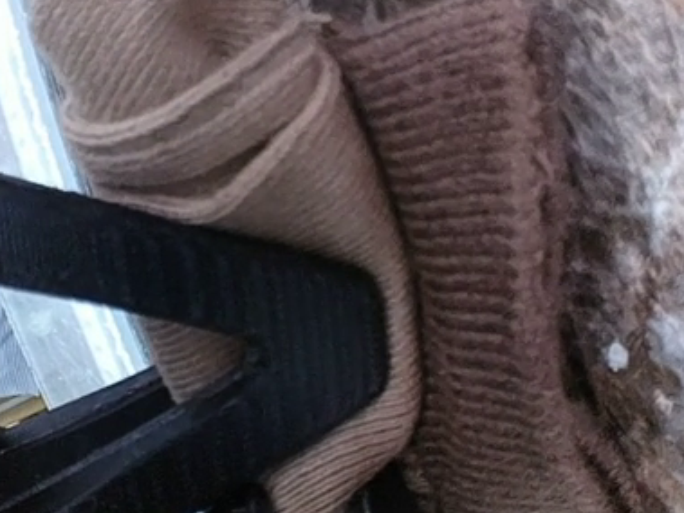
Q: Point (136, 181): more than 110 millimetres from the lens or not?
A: No
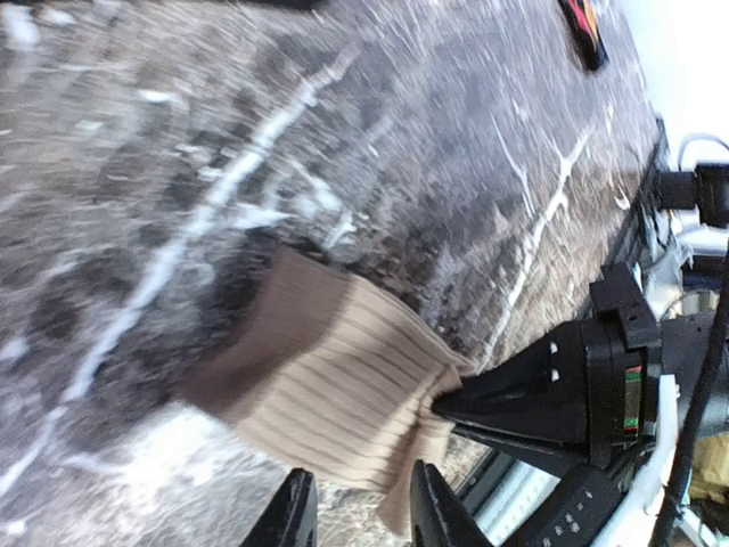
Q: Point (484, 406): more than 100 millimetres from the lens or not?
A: Yes
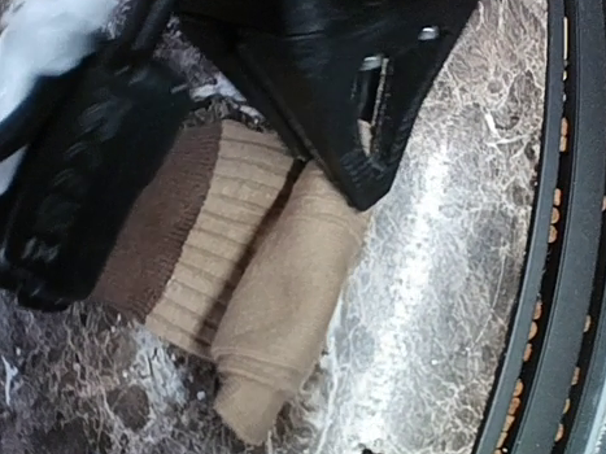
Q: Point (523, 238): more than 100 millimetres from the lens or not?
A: Yes
